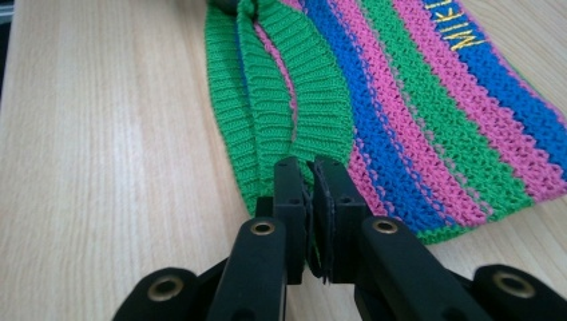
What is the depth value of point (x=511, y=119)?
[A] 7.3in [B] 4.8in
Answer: B
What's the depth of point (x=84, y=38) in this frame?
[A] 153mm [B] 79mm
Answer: A
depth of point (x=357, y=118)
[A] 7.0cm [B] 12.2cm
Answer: B
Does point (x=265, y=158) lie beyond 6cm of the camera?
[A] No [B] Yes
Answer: B
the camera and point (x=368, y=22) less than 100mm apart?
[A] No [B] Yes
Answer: A
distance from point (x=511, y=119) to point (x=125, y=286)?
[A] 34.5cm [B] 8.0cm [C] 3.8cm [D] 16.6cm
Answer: D
